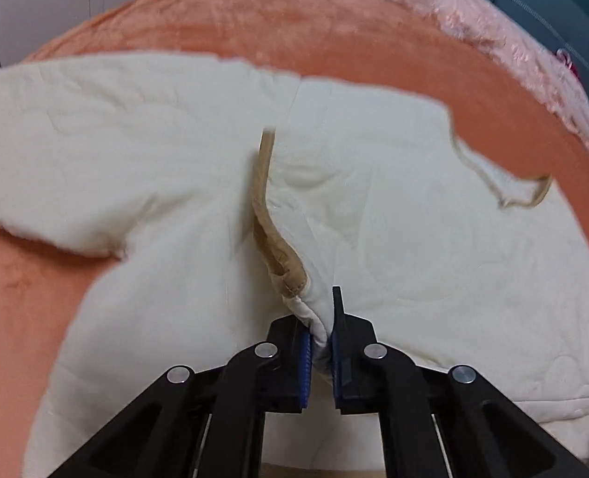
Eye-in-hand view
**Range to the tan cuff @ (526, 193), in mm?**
254mm

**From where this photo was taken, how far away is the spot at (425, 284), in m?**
0.156m

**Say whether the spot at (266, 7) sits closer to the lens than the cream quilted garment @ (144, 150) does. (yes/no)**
no

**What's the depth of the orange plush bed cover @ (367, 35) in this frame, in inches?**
16.3in

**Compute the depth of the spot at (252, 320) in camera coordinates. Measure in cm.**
12.8cm

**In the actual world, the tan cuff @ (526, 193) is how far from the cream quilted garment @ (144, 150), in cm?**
37.9cm

